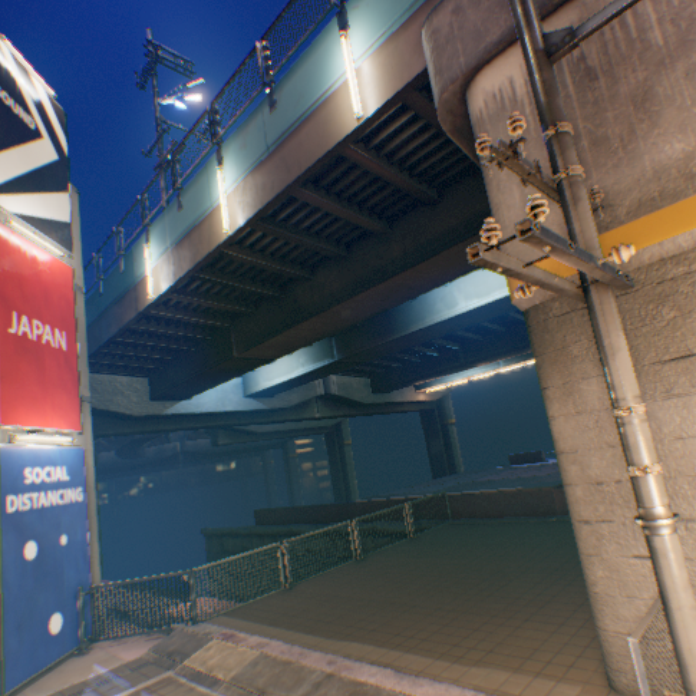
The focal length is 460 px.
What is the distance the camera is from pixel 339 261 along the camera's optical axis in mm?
14531

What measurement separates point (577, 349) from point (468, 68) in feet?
13.4

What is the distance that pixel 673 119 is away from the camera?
4.51 metres

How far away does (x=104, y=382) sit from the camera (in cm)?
2362

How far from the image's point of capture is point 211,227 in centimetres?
1329

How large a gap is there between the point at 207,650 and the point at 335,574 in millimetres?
4330

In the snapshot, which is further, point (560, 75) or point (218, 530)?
point (218, 530)

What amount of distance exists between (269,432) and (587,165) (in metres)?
45.1

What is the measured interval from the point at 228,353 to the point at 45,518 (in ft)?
32.7

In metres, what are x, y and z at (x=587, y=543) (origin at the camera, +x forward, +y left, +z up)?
(4.93, -2.74, -2.23)

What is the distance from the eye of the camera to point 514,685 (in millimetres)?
5155

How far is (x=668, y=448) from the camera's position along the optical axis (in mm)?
4392

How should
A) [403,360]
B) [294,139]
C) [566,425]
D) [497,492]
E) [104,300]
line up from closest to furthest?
[566,425] < [294,139] < [497,492] < [104,300] < [403,360]

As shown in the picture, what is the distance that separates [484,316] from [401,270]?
7.16m

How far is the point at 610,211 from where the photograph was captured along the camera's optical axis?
4903mm

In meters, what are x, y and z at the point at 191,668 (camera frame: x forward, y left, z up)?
(7.98, 2.69, -5.59)

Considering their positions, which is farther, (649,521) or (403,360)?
(403,360)

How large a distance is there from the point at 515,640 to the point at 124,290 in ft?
56.3

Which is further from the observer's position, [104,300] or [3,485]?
[104,300]

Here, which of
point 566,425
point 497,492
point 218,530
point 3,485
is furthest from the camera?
point 218,530

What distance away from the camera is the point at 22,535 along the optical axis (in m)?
9.25

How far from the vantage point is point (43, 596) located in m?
9.47

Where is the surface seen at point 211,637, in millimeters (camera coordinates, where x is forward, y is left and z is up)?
(8821, 2593, -5598)
